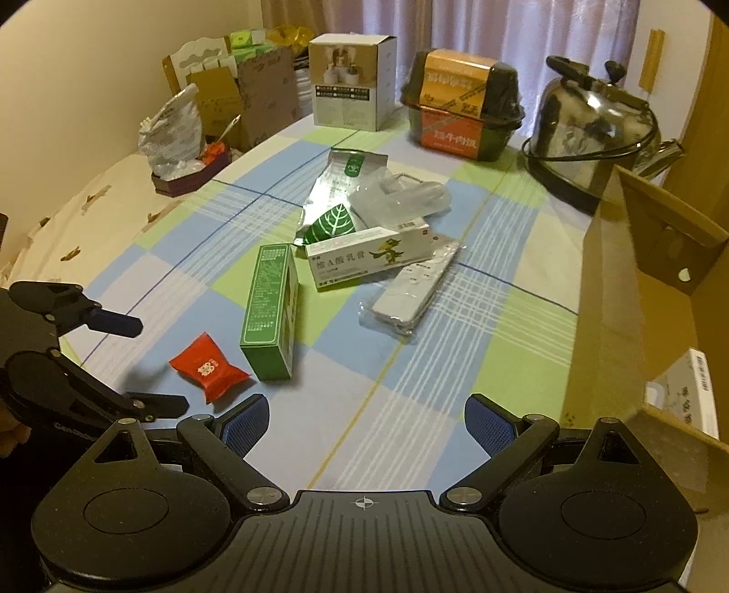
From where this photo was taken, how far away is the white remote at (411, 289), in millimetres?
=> 326 millimetres, roughly.
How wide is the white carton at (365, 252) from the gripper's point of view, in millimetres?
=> I'd estimate 44 millimetres.
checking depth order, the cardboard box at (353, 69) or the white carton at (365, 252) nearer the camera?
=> That would be the white carton.
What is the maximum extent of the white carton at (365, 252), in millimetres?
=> Looks like 132 millimetres.
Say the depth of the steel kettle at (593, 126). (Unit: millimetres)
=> It's roughly 354 millimetres from the lens.
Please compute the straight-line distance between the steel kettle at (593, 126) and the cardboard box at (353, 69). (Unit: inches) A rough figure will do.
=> That's roughly 16 inches.
